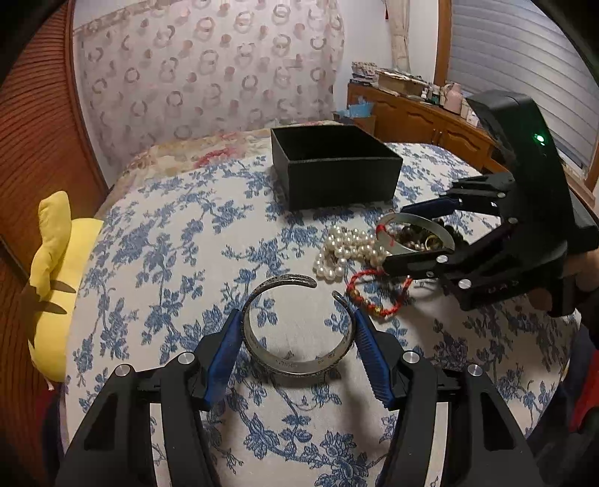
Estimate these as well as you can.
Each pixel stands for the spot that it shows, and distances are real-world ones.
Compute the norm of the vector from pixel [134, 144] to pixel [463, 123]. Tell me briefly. The distance is about 251.9 centimetres.
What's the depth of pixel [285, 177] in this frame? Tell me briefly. About 22.6 centimetres.
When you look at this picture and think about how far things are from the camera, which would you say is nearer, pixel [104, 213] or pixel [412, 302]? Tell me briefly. Pixel [412, 302] is in front.
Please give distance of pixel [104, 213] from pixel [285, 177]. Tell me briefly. ~86.9 centimetres
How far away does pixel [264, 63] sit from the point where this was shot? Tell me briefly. The depth is 144.5 centimetres.
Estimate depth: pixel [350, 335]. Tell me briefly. Roughly 11.8 centimetres from the viewpoint.
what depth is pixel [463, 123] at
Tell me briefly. Around 98.2 centimetres.
